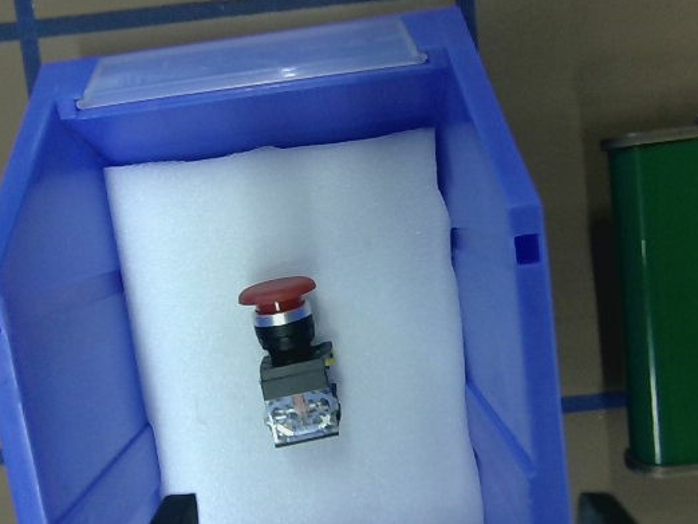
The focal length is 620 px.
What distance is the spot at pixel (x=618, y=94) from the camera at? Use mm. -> 344 millimetres
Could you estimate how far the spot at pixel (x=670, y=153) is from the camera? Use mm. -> 277 millimetres
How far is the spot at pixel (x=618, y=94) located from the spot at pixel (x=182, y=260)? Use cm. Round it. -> 25 centimetres
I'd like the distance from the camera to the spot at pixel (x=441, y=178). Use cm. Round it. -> 33 centimetres
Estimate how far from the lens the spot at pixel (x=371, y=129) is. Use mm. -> 316 millimetres
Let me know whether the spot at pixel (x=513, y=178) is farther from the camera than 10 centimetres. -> yes
